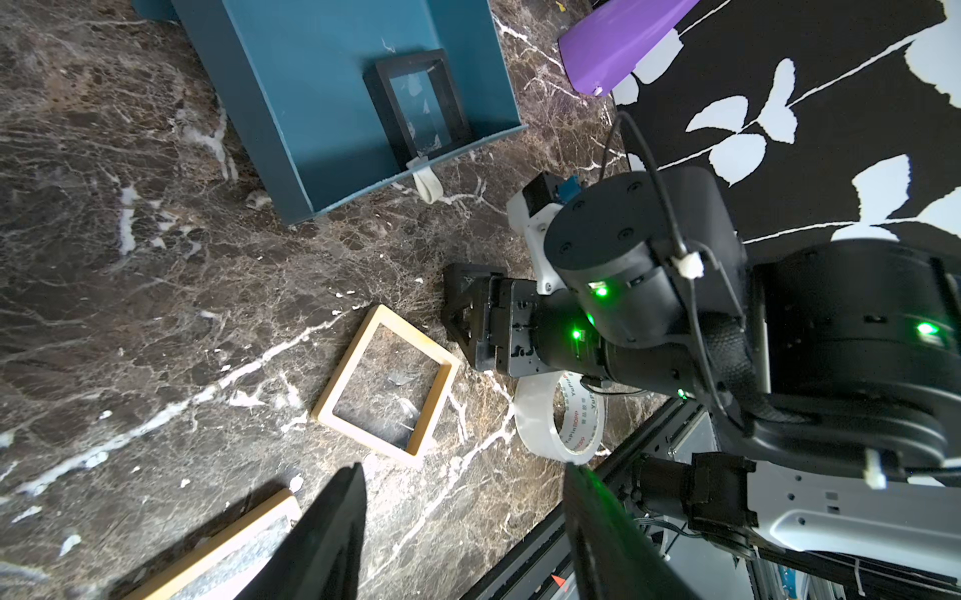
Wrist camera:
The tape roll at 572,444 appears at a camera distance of 36.3 centimetres.
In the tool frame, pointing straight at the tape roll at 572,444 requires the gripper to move down.
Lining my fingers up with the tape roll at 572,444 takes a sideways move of 10.9 centimetres to the right.
